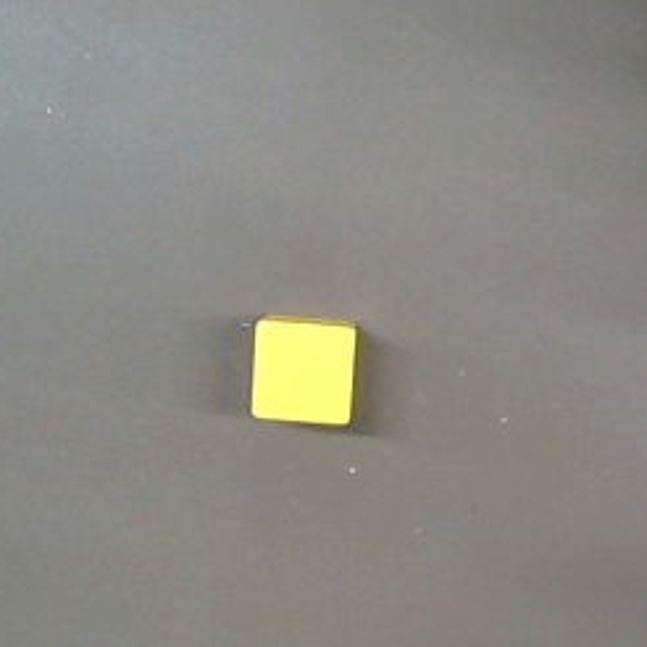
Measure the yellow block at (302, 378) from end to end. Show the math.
Physical size ≈ 5.3 cm
Opposite edges: (300, 423), (307, 318)
Size in pixels = √((307 − 300)² + (423 − 318)²) = 105 px
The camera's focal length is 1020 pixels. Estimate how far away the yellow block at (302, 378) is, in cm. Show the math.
Depth = focal length × physical size ÷ size in pixels = 1020 × 5.3 ÷ 105 = 51.5 cm
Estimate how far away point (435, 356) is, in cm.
56.3
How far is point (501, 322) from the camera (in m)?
0.562
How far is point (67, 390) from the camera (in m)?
0.557
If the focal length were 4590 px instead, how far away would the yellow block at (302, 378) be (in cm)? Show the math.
Depth = focal length × physical size ÷ size in pixels = 4590 × 5.3 ÷ 105 = 231.7 cm
